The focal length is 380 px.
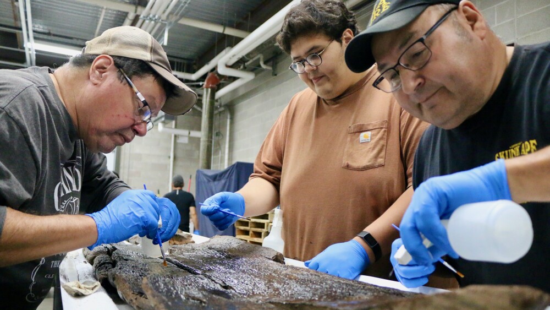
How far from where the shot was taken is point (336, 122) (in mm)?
2070

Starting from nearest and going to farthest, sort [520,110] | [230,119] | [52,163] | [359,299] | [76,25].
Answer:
[359,299]
[520,110]
[52,163]
[76,25]
[230,119]

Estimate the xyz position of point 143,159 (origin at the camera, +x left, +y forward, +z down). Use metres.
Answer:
(3.57, 10.16, 0.13)

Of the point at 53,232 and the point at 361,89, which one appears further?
the point at 361,89

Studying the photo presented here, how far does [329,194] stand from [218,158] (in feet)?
27.3

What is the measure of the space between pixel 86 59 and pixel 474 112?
1621mm

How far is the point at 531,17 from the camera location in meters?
3.57

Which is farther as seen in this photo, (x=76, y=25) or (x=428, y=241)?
(x=76, y=25)

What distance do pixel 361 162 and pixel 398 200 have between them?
26 cm

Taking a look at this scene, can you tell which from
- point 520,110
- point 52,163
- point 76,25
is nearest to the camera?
point 520,110

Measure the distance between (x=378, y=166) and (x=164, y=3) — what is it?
5.01 m

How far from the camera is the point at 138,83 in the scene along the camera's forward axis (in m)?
1.73

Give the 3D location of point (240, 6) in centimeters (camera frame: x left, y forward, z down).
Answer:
(64, 701, -276)

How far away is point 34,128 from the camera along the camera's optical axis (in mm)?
1382

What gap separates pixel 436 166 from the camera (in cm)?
150

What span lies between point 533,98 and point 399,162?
71cm

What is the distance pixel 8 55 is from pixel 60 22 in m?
1.82

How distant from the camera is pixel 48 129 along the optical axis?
4.91 ft

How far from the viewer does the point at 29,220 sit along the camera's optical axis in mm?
1263

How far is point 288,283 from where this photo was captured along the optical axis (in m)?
1.25

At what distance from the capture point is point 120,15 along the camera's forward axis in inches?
282

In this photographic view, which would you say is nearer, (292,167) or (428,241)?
(428,241)

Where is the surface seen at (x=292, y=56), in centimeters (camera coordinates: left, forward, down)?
(-10, 212, -56)
